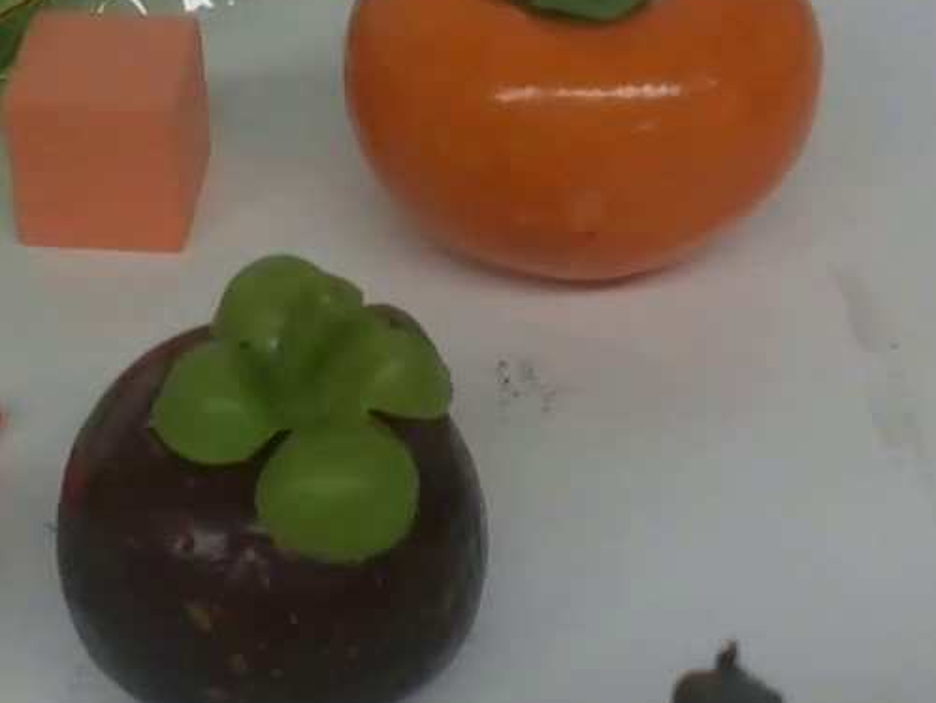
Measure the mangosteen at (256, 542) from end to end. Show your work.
Actual size ≈ 6.4 cm
Opposite edges: (106, 673), (449, 377)
Size in the image = √((449 - 106)² + (673 - 377)²) = 453 px
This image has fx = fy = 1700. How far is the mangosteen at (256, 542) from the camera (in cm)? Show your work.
Depth = focal length × actual size / size in the image = 1700 × 6.4 / 453 = 24.0 cm
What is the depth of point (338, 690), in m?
0.237
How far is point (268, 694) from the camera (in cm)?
23.4
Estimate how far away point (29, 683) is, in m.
0.268
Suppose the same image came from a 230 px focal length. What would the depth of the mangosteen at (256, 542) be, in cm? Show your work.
Depth = focal length × actual size / size in the image = 230 × 6.4 / 453 = 3.2 cm
